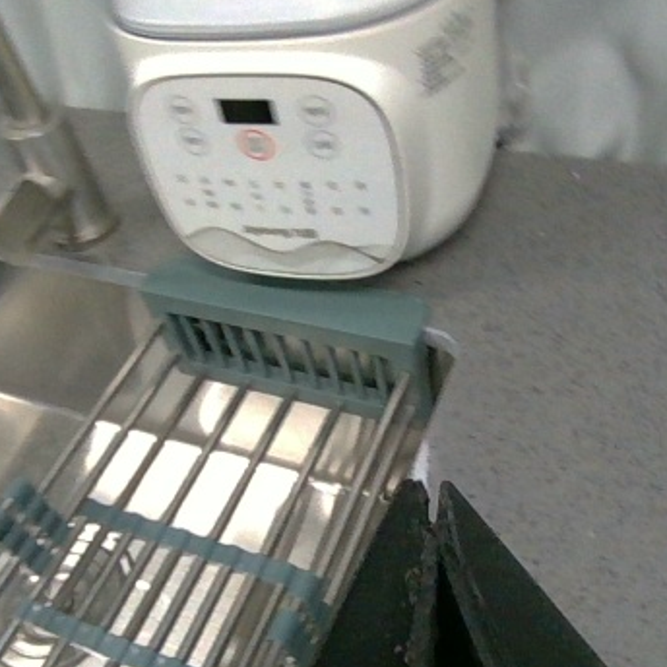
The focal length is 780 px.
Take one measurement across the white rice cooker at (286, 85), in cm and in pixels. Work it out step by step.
Real size ≈ 20.7 cm
Endpoints: (128, 85), (499, 85)
Apparent size = 499 - 128 = 371 px
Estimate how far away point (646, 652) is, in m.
0.308
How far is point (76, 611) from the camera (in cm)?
45.3
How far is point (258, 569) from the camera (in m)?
0.446
